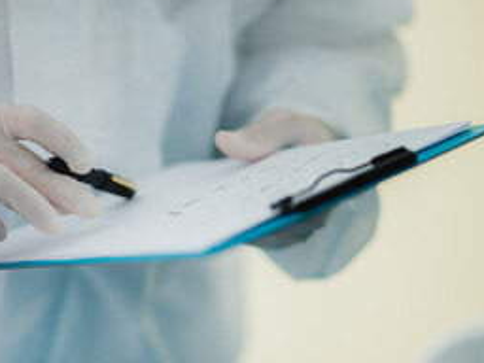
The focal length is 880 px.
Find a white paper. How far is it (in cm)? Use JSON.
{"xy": [195, 205], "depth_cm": 54.9}
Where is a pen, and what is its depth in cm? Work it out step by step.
Pixel: (97, 178)
Endpoints: (48, 163), (137, 190)
Apparent span = √((137 − 48)² + (190 − 163)²) = 93 px
Actual span ≈ 6.4 cm
Depth = focal length × actual span / apparent span = 880 × 6.4 / 93 = 60.6 cm
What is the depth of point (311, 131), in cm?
77.8
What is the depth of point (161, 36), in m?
0.815
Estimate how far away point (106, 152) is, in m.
0.787
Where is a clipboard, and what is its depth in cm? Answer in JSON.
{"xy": [269, 225], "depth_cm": 45.9}
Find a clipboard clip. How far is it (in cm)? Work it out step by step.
Pixel: (350, 184)
Endpoints: (276, 210), (414, 154)
Apparent span = √((414 − 276)² + (210 − 154)²) = 149 px
Actual span ≈ 8.6 cm
Depth = focal length × actual span / apparent span = 880 × 8.6 / 149 = 50.8 cm
